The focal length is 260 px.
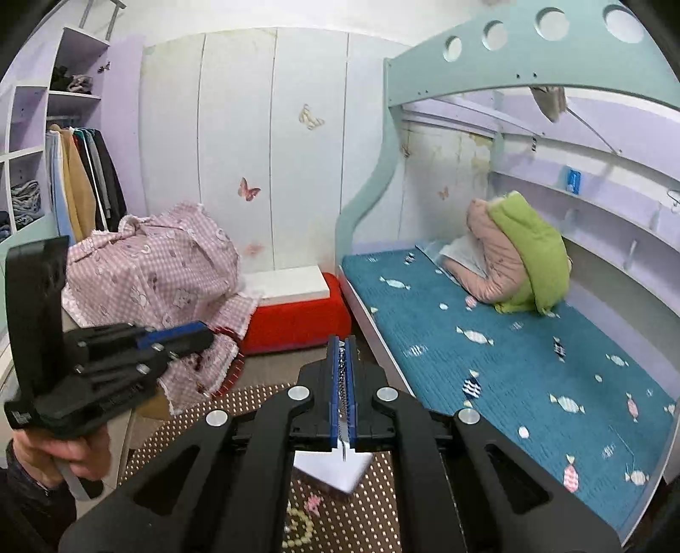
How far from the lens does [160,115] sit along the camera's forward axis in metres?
0.956

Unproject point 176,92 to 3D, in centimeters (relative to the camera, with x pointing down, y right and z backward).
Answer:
(-98.4, -86.7, -92.6)

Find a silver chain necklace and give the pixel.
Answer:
(341, 374)

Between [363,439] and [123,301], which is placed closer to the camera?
[363,439]

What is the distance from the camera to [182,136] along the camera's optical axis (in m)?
1.065

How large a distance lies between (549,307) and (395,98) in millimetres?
1349

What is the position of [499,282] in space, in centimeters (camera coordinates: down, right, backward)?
(2.5, 74.9, -107.0)

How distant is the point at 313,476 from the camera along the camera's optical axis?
0.801ft

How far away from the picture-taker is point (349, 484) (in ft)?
0.771

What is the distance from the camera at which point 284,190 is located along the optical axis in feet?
4.493

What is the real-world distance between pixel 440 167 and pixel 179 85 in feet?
5.400

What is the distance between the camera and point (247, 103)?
108.8cm

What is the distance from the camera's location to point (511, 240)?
104.2cm

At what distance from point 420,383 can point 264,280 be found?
3.298 feet

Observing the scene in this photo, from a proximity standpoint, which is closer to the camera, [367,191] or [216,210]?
[216,210]

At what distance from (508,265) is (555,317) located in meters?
0.441

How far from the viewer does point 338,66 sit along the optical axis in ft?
3.585

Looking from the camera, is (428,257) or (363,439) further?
(428,257)
